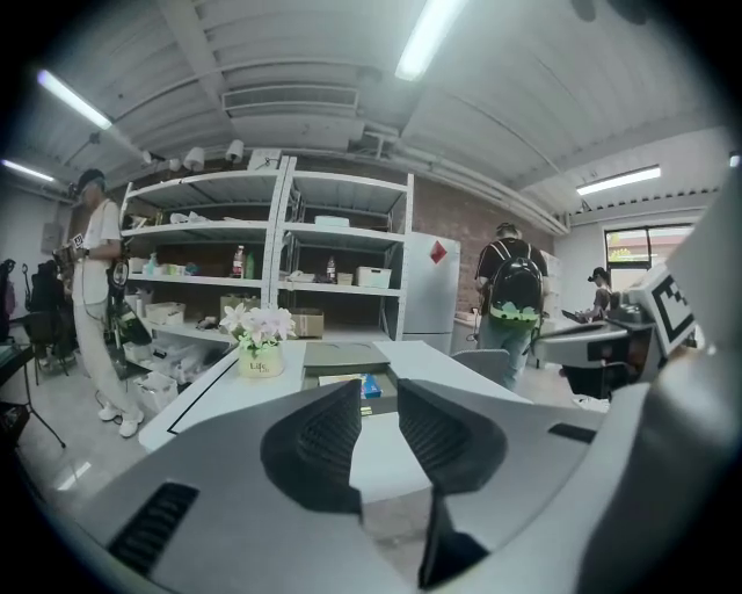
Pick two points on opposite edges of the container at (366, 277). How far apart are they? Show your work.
Real size ≈ 24.2 cm
Edge pixels: (356, 276), (388, 279)
Apparent size = √((388 - 356)² + (279 - 276)²) = 32 px
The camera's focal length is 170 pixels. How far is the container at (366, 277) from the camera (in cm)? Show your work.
Depth = focal length · real size / apparent size = 170 · 24.2 / 32 = 128.6 cm
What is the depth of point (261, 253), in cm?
162.4
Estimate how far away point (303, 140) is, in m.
1.432
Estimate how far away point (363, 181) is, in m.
1.192
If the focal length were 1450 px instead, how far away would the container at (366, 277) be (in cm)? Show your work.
Depth = focal length · real size / apparent size = 1450 · 24.2 / 32 = 1096.6 cm
